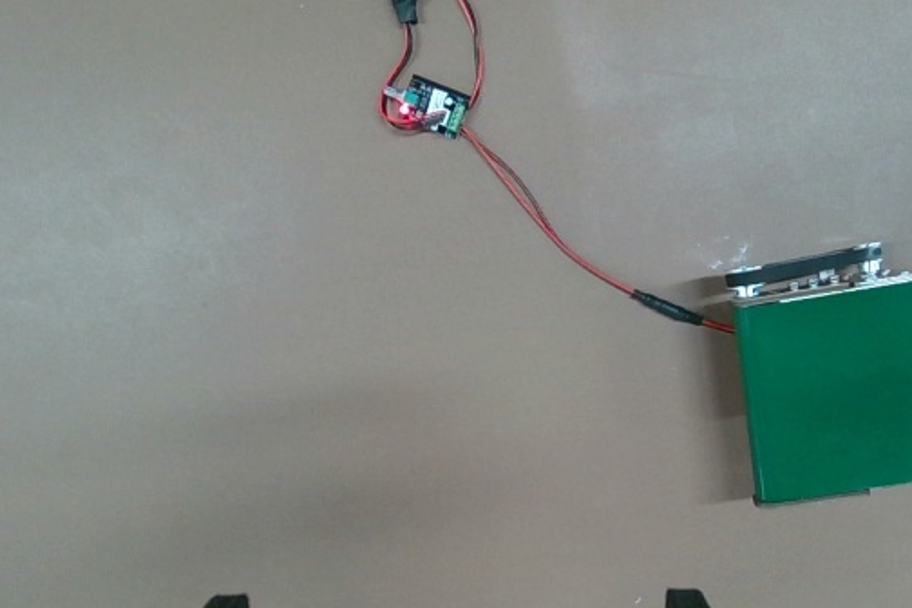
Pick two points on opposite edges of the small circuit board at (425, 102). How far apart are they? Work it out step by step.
Actual size ≈ 5.1 cm
Edge pixels: (403, 94), (464, 118)
Apparent size = √((464 - 403)² + (118 - 94)²) = 66 px
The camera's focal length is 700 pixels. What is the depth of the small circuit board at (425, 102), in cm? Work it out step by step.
Distance = focal length · actual size / apparent size = 700 · 5.1 / 66 = 54.1 cm
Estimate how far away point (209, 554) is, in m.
0.622
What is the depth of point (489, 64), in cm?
54.8
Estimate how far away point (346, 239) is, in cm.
57.4
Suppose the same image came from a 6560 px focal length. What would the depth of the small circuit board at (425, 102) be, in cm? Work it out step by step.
Distance = focal length · actual size / apparent size = 6560 · 5.1 / 66 = 506.9 cm
